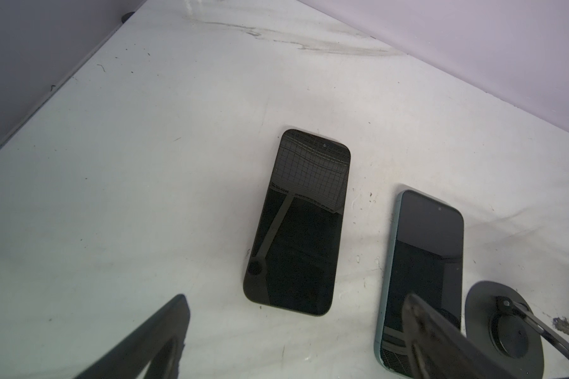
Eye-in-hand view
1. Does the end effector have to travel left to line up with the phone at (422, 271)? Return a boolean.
false
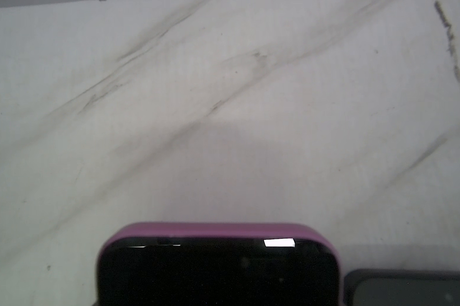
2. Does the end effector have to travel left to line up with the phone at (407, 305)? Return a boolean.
false
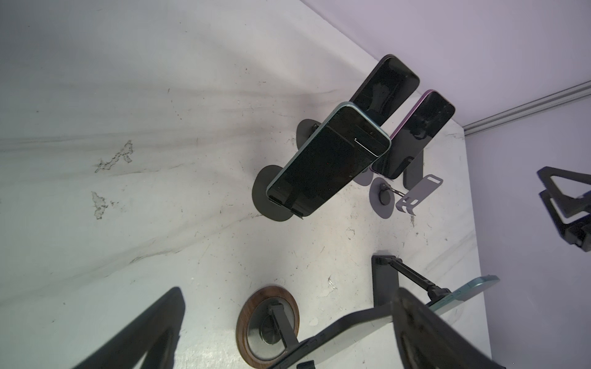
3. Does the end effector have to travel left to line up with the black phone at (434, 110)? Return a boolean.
false
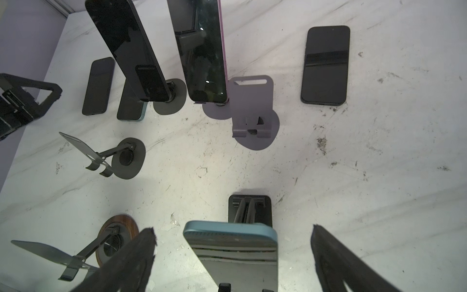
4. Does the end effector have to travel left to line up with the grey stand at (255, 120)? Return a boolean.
false
